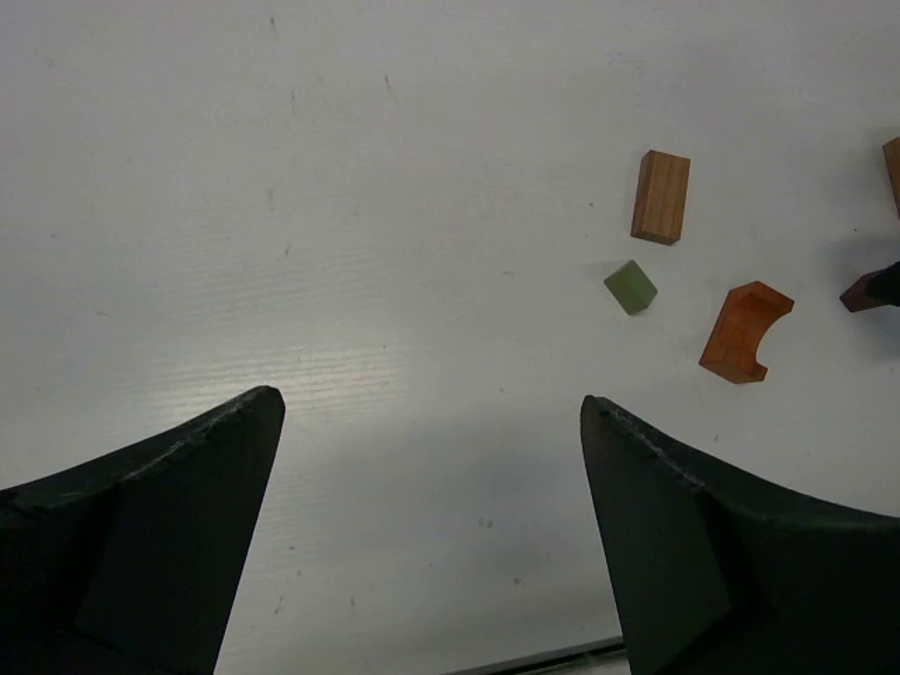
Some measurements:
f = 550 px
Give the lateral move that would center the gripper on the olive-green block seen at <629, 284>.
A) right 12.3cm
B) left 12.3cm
A
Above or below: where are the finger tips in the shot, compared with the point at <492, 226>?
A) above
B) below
B
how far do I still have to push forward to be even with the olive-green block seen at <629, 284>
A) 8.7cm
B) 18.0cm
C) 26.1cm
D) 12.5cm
B
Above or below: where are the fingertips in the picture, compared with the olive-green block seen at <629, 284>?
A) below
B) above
A
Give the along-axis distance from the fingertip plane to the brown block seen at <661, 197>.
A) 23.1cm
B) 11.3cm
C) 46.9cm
A
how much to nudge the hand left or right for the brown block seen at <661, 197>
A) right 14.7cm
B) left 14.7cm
A
